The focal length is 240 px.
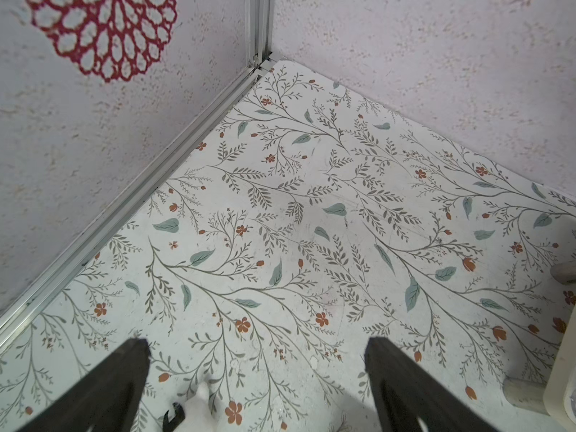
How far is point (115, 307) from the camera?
0.831 ft

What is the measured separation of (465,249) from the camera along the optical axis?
33.4cm

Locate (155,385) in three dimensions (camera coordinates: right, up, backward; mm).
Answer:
(-135, -161, -233)

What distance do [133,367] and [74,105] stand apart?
0.288 meters

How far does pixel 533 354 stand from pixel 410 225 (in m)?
0.173

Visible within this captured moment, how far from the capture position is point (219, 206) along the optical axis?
31.5cm

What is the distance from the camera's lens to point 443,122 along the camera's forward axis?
0.416 metres

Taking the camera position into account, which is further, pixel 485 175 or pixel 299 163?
pixel 485 175

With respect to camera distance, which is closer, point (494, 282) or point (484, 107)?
point (494, 282)

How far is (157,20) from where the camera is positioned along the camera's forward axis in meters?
0.279

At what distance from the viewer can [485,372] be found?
28.1 centimetres

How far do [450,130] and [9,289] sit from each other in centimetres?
65.8

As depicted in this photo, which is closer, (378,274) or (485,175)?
(378,274)

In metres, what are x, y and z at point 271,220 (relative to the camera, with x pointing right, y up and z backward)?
(-0.023, -0.006, -0.316)

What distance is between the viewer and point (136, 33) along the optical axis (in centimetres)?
26.2

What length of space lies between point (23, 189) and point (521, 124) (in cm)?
63.1

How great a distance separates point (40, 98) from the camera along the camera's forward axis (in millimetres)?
208

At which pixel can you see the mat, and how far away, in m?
(307,224), 0.320 m
